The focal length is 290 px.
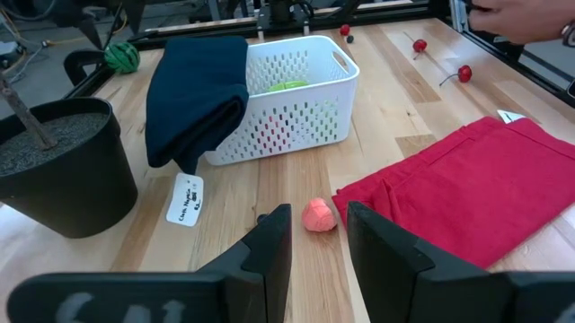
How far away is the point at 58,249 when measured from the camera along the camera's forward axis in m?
0.28

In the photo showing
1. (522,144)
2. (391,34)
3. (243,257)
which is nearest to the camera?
(243,257)

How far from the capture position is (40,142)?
0.815 ft

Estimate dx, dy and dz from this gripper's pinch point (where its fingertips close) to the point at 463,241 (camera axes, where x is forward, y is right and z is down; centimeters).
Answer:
(11.9, 12.7, 4.3)

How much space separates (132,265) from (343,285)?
0.18 m

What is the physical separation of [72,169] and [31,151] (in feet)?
0.20

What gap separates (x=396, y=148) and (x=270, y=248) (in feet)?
1.00

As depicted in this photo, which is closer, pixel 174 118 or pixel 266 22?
pixel 174 118

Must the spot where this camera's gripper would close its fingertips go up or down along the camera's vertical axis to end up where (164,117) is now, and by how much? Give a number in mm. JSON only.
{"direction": "up", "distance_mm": 63}

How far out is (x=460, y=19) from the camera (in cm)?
60.9

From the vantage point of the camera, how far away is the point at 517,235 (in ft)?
0.76

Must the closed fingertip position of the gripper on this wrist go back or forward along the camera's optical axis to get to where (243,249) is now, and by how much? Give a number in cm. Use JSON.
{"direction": "back", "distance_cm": 4.1}

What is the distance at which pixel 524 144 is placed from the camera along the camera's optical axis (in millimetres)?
299

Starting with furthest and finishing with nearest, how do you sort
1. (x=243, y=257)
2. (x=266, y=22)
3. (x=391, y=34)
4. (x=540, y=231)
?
(x=266, y=22)
(x=391, y=34)
(x=540, y=231)
(x=243, y=257)

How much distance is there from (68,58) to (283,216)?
0.71 metres

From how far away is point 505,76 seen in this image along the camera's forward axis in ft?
1.45

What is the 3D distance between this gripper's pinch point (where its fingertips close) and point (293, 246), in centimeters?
15.5

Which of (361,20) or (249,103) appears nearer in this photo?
(249,103)

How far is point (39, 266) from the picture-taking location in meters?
0.27

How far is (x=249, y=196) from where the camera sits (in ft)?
1.00

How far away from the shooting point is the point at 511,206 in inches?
9.77

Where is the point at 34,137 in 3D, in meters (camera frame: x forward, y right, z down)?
(0.246, -0.219, -0.023)

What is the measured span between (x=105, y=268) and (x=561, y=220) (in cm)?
40.0

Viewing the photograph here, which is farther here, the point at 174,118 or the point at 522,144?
the point at 522,144

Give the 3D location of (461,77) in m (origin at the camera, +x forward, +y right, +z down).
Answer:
(0.439, 0.261, -0.132)

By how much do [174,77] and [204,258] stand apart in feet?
0.67

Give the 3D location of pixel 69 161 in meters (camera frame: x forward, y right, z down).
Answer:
(0.225, -0.173, -0.002)
